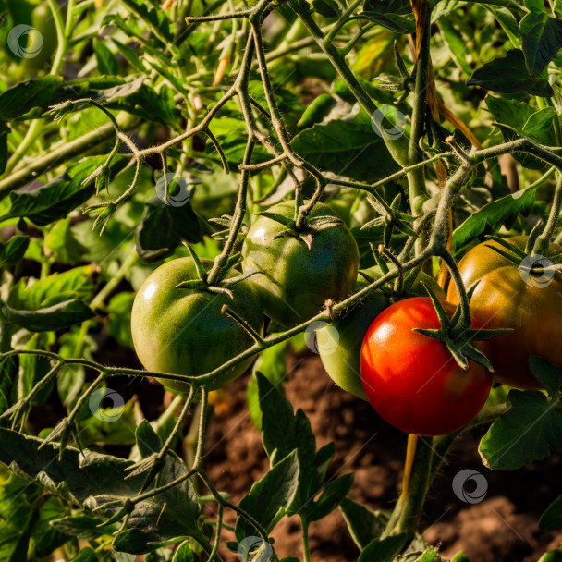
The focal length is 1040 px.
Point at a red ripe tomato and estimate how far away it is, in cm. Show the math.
Location: (419, 372)
Endpoints: (378, 317), (459, 426)
Apparent size = √((459 − 378)² + (426 − 317)²) = 136 px
Physical size ≈ 6.3 cm
Depth = focal length × physical size ÷ apparent size = 1040 × 6.3 ÷ 136 = 48.2 cm
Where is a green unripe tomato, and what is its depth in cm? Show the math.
Location: (191, 325)
Endpoints: (132, 308), (252, 343)
Apparent size = √((252 − 132)² + (343 − 308)²) = 125 px
Physical size ≈ 6.0 cm
Depth = focal length × physical size ÷ apparent size = 1040 × 6.0 ÷ 125 = 49.9 cm
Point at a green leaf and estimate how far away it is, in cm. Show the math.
Location: (291, 439)
Endpoints: (260, 372), (313, 507)
Apparent size = √((313 − 260)² + (507 − 372)²) = 145 px
Physical size ≈ 8.7 cm
Depth = focal length × physical size ÷ apparent size = 1040 × 8.7 ÷ 145 = 62.4 cm
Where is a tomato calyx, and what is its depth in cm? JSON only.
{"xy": [536, 259], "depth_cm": 49.3}
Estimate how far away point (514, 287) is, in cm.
49.6
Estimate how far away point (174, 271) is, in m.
0.51
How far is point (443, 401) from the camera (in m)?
0.48
